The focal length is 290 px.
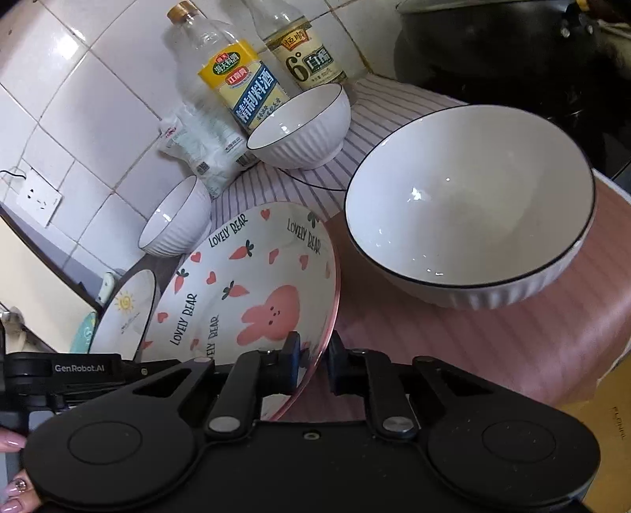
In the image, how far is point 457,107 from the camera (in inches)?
5.14

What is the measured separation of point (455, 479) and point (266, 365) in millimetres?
71

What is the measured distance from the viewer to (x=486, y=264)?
0.132 meters

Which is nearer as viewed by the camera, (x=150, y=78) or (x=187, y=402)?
(x=187, y=402)

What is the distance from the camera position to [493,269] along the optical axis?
0.421ft

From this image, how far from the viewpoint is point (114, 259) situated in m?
0.480

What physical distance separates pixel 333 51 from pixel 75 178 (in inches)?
18.39

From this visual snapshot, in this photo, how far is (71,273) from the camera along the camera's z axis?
0.464 meters

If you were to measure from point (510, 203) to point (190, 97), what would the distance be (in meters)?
0.416

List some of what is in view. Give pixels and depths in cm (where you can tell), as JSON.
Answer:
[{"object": "larger white sun plate", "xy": [126, 315], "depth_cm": 35.3}, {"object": "black lidded wok", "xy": [512, 59]}]

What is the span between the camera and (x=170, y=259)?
0.384 metres

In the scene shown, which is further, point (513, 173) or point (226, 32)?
point (226, 32)

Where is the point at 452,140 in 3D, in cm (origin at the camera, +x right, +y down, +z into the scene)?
(8.3, -7.8, 14.4)

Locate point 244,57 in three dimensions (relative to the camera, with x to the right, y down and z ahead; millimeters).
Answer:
(-82, -263, 275)

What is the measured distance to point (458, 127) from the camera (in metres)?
0.137

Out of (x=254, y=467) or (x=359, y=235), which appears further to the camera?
(x=359, y=235)

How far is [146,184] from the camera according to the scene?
410 mm

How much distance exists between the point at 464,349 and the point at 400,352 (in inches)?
1.34
